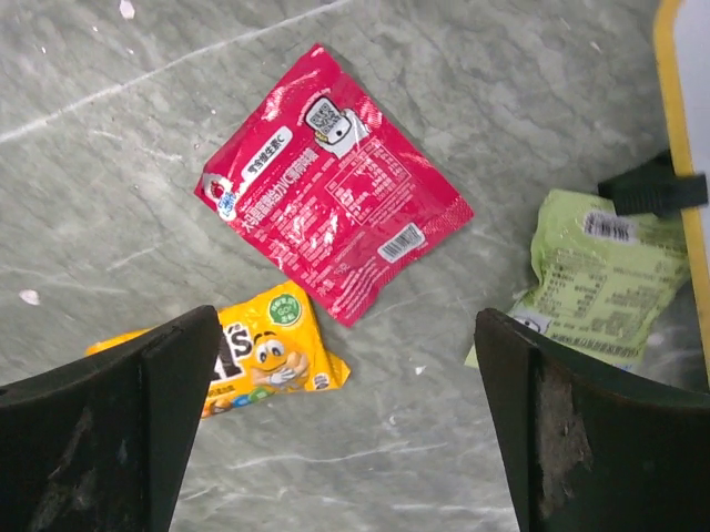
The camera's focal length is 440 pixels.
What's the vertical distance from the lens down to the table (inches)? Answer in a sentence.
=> The camera is 8.3 inches above the table.
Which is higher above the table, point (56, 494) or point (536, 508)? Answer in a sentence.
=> Of point (56, 494) and point (536, 508), point (56, 494) is higher.
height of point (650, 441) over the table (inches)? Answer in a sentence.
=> Point (650, 441) is 6.3 inches above the table.
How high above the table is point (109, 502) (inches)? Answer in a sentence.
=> Measured up from the table, point (109, 502) is at 5.9 inches.
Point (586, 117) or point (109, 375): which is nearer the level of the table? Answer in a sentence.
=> The one that's lower is point (586, 117).
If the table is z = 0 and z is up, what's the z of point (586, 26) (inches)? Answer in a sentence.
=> Relative to the table, the height of point (586, 26) is 0.0 inches.
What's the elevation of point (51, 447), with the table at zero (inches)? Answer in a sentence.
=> Relative to the table, the height of point (51, 447) is 6.3 inches.
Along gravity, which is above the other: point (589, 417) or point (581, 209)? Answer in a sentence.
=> The one that's higher is point (589, 417).
